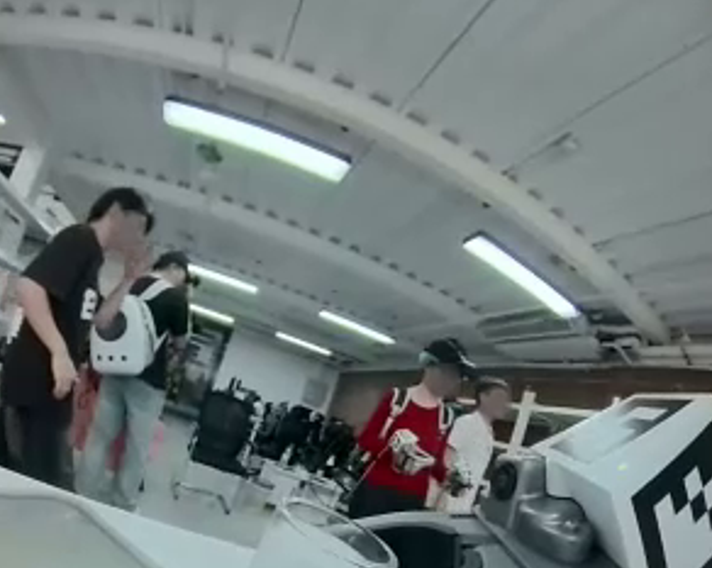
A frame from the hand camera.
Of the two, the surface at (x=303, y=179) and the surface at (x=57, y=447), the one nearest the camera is the surface at (x=57, y=447).
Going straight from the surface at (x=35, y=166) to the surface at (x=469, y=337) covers 5.27m.
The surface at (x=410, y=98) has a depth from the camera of 2.34m.
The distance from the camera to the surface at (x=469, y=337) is 5.06m.
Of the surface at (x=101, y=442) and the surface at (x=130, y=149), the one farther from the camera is the surface at (x=130, y=149).
